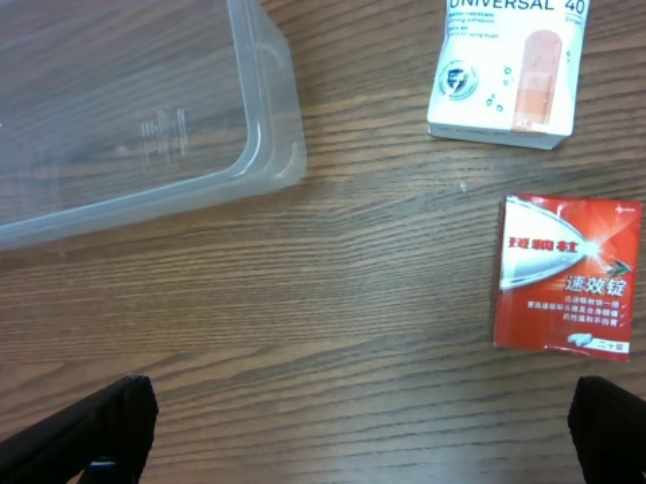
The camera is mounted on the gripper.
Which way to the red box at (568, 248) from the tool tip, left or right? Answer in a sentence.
Pretty sure it's right.
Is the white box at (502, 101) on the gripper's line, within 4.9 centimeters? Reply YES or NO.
NO
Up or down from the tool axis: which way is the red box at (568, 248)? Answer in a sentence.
In gripper coordinates, pointing straight at the red box at (568, 248) requires the gripper to move down.
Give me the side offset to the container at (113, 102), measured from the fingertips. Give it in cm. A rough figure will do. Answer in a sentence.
It comes to 19 centimeters to the left.
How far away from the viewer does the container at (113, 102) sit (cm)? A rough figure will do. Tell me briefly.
34 centimeters or so.
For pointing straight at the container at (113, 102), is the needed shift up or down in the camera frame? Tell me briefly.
Up, in the camera frame.
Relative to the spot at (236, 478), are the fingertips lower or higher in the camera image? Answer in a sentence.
The fingertips are higher in the camera image.
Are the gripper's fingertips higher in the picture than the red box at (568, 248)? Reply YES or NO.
NO.
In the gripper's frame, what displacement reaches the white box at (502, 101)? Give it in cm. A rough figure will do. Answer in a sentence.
It's 8 centimeters to the right, 4 centimeters up and 18 centimeters forward in the gripper's frame.
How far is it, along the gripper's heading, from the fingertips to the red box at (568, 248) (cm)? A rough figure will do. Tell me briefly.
Still 14 centimeters.
